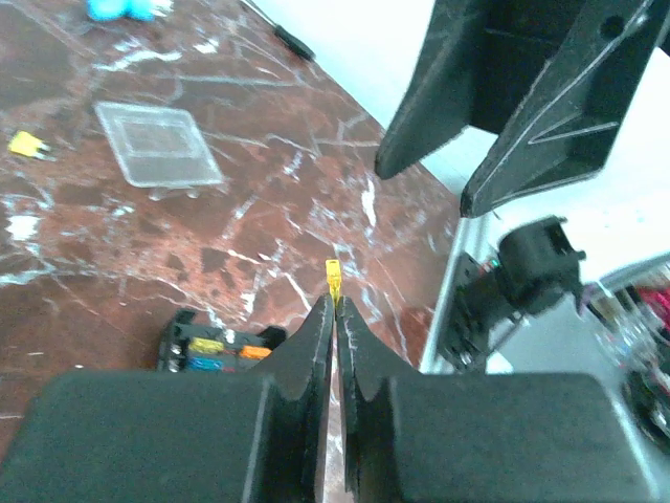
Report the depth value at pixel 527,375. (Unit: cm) around 3.4 centimeters
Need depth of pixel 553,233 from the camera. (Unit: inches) around 16.8 inches
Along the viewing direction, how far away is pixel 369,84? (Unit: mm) around 674 millimeters
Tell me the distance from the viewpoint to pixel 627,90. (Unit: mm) around 162 millimeters
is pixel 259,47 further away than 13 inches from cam yes
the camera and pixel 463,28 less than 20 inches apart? yes
